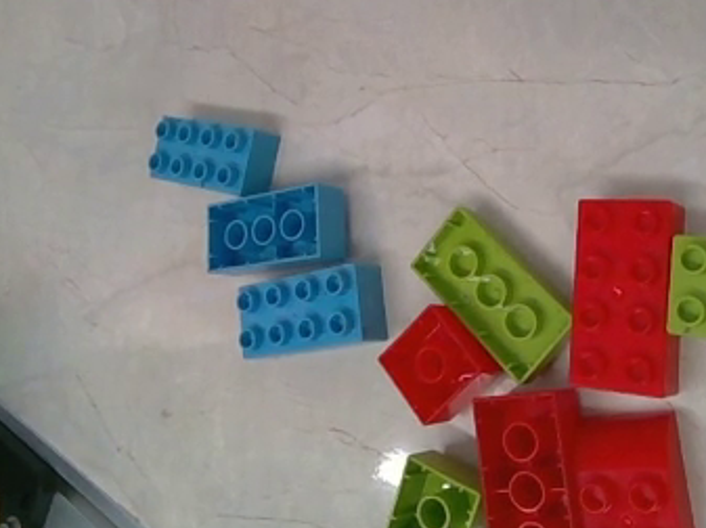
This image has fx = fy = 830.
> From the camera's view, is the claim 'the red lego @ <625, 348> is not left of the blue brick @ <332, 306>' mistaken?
No.
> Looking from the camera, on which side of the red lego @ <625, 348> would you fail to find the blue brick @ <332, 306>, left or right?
Right.
